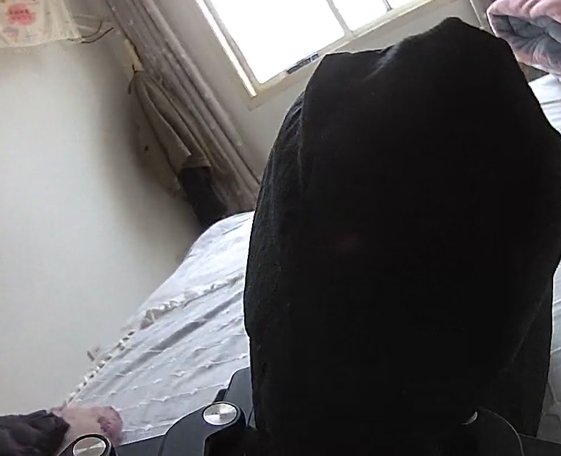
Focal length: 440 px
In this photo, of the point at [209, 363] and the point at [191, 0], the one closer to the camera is the point at [209, 363].
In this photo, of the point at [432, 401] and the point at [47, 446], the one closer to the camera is the point at [432, 401].
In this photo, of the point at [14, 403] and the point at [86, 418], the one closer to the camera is the point at [86, 418].
